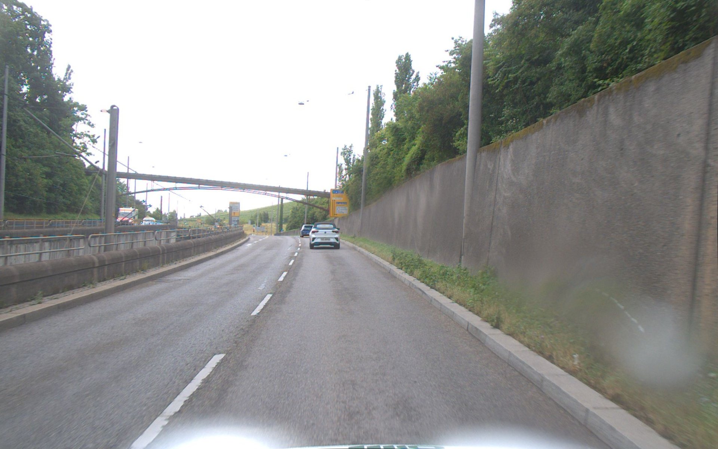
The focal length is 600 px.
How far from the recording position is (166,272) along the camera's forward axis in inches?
664

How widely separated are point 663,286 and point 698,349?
35.5 inches

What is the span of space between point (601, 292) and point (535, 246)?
2798mm

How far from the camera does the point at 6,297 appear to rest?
9.26m

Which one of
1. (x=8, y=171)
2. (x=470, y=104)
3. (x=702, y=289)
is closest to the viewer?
(x=702, y=289)

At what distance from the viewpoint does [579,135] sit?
9.31 metres

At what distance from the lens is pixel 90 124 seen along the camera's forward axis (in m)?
68.5

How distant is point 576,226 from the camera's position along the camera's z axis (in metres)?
9.02

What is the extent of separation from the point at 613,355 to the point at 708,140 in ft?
7.54

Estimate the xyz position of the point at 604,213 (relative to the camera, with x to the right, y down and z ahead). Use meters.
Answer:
(3.22, -0.09, 8.14)

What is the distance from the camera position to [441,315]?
34.3 feet

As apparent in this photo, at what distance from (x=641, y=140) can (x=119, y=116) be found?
508 inches

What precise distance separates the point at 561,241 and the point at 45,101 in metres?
82.1

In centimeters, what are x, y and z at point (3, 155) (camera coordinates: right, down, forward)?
(-2808, -484, 4686)

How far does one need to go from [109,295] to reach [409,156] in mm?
24967

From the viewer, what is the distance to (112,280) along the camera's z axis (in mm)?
13778

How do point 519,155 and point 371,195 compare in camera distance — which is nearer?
point 519,155

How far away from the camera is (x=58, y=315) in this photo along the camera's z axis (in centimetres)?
993

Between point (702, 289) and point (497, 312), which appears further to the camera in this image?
point (497, 312)

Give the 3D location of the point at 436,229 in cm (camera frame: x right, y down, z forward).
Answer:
(240, 29, 2023)

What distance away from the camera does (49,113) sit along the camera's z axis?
2836 inches

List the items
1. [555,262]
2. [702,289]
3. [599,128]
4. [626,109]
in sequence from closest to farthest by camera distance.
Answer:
[702,289], [626,109], [599,128], [555,262]

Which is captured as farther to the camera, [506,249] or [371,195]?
[371,195]
